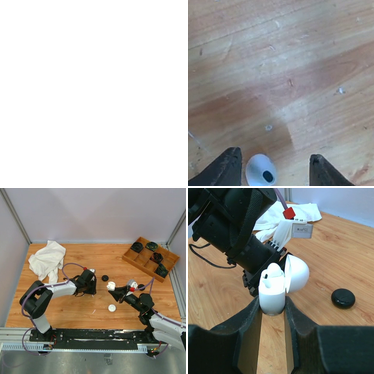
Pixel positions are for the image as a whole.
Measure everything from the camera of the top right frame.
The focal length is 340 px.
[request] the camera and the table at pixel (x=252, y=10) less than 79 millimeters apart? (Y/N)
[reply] N.
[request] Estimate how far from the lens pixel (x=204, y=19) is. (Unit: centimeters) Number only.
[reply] 14.0
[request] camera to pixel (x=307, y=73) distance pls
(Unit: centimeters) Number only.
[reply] 15.9
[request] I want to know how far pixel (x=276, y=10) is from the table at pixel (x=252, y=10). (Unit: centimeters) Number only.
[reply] 1.0
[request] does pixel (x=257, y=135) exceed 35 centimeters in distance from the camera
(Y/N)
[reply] N.
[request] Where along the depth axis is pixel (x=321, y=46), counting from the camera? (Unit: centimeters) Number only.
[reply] 15.8
